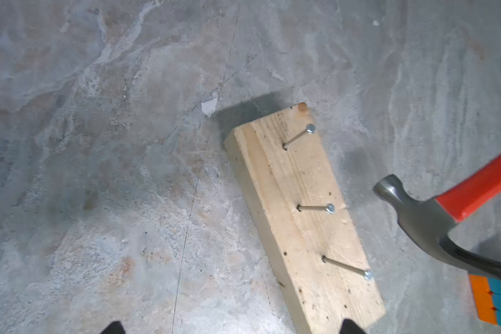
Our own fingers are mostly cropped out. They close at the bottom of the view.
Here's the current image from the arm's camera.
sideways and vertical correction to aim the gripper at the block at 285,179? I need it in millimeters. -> right: 47, up: 0
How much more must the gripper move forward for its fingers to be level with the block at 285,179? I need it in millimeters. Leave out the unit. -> 131
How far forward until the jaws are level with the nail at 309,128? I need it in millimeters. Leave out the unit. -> 140
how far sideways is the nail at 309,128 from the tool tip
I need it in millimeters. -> right: 65
